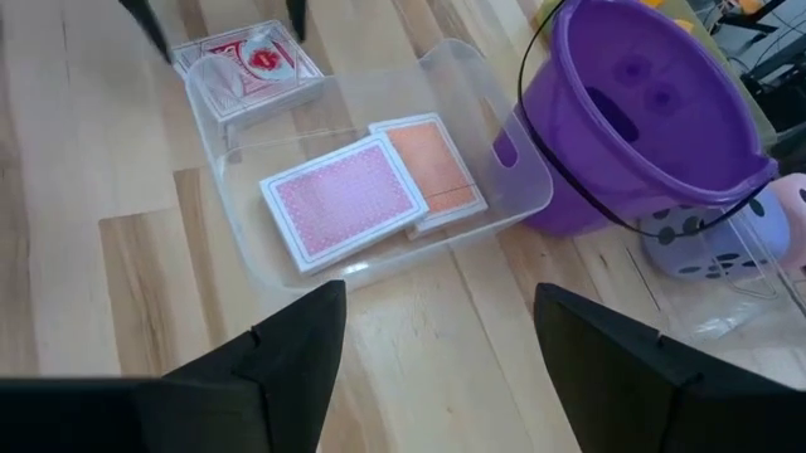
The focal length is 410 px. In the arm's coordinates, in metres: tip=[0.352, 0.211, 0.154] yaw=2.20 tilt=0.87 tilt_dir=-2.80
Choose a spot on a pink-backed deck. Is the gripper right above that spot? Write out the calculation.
Pink-backed deck: pixel (346, 199)
Going straight down, the gripper lands at: (332, 371)
Error right in the picture ≈ -0.006 m (as if seen from straight overhead; perspective puts the point's pixel right of the landing spot)
Error up in the picture ≈ 0.101 m
Picture right, in the arm's axes = (cos(yaw), sin(yaw)) = (cos(2.20), sin(2.20)) = (-0.589, 0.808)
Picture up, in the arm's axes = (-sin(yaw), cos(yaw)) = (-0.808, -0.589)
Move = error right × picture right + error up × picture up = -0.006 × (-0.589, 0.808) + 0.101 × (-0.808, -0.589) = (-0.078, -0.064) m
Goal = tip + move = (0.352, 0.211) + (-0.078, -0.064) = (0.274, 0.147) m
Length of the move = √((-0.078)² + (-0.064)²) = 0.101 m
Lined up (within 0.02 m)? 0.101 ≥ 0.02, so no
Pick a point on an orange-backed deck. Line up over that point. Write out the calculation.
Orange-backed deck: pixel (433, 170)
Going straight down, the gripper lands at: (332, 371)
Error right in the picture ≈ 0.060 m
Error up in the picture ≈ 0.145 m
Picture right, in the arm's axes = (cos(yaw), sin(yaw)) = (cos(2.20), sin(2.20)) = (-0.589, 0.808)
Picture up, in the arm's axes = (-sin(yaw), cos(yaw)) = (-0.808, -0.589)
Move = error right × picture right + error up × picture up = 0.060 × (-0.589, 0.808) + 0.145 × (-0.808, -0.589) = (-0.152, -0.037) m
Goal = tip + move = (0.352, 0.211) + (-0.152, -0.037) = (0.200, 0.174) m
Length of the move = √((-0.152)² + (-0.037)²) = 0.156 m
Lined up before moving (within 0.02 m)? 0.156 ≥ 0.02, so no
